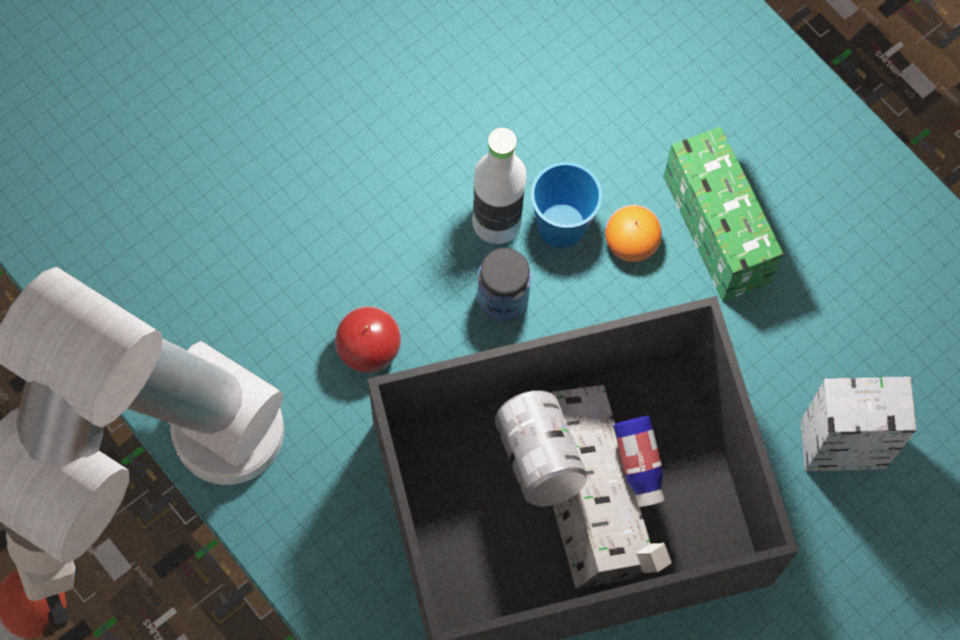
A string stretched from the can seen at 541,448 to the surface at 0,634 would measure 4 feet.
The camera sees the bottle seen at 499,190 at a depth of 7 feet.
Relative to the camera, the can seen at 541,448 sits at a depth of 7 feet.
Along the camera's viewing axis, the block seen at 653,558 is 7 feet out.
The distance from the camera to the box seen at 722,214 comes out to 7 feet.
